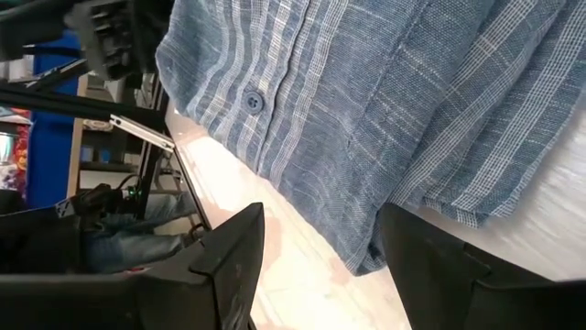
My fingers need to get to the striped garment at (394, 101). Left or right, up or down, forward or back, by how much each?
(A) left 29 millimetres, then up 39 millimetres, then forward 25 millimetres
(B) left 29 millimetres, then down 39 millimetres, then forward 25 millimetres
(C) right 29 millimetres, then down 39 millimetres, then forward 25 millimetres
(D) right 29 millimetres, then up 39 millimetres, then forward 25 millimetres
D
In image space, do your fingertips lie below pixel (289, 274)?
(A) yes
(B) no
B
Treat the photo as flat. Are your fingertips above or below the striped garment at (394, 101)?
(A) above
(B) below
B
